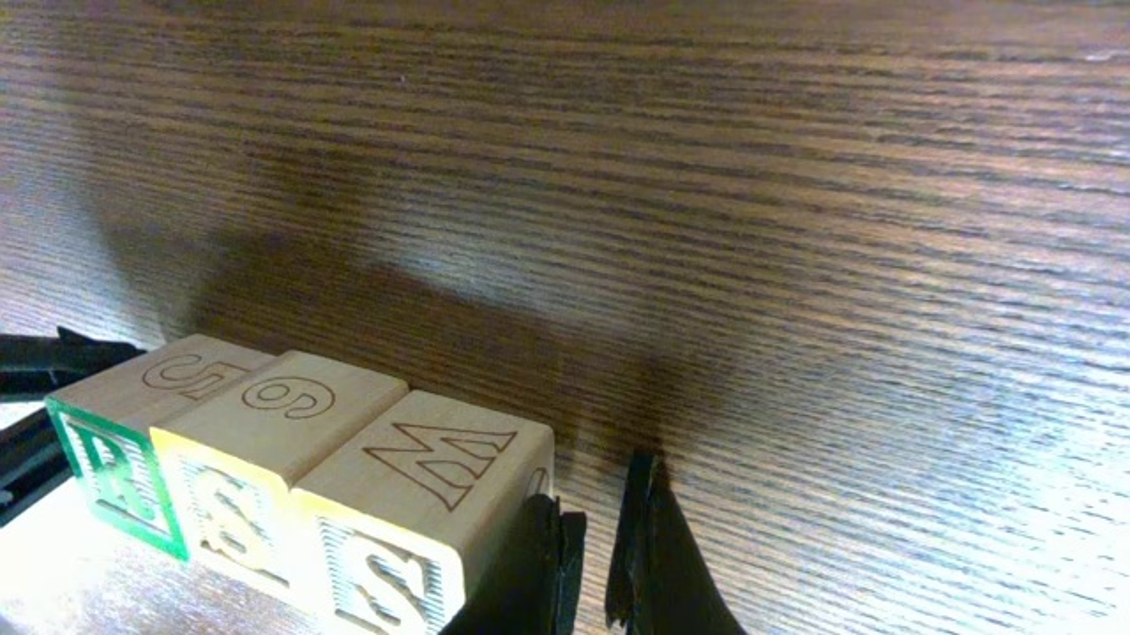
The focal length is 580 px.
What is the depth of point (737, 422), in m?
0.086
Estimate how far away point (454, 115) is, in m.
0.085
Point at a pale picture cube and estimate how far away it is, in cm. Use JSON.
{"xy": [253, 440], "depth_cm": 9.1}
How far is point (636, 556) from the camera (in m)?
0.077
